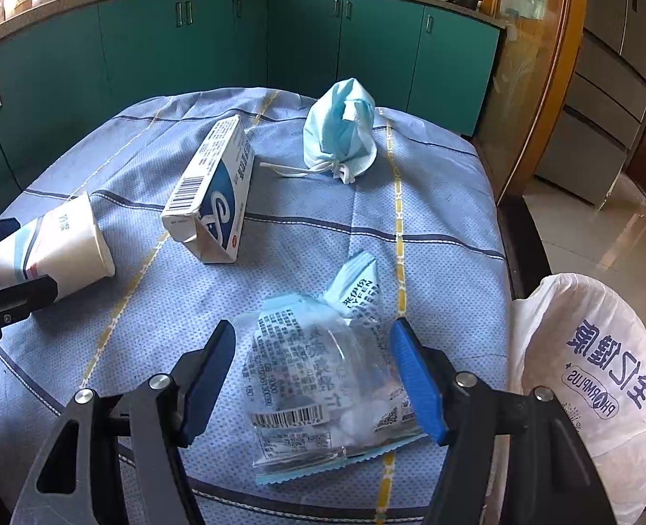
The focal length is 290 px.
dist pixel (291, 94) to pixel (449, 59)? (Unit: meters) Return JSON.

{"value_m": 1.34}

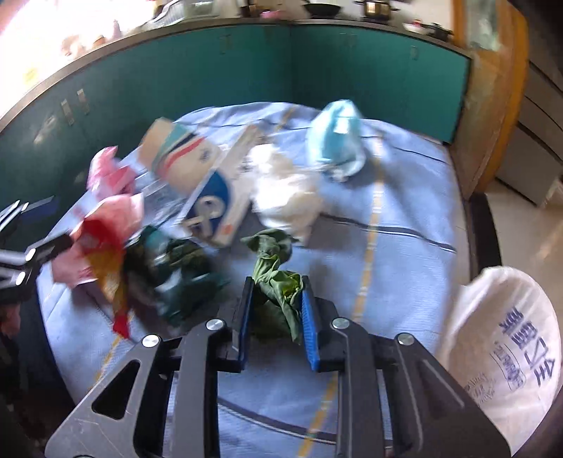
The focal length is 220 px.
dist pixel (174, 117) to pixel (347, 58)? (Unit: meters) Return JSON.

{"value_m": 1.20}

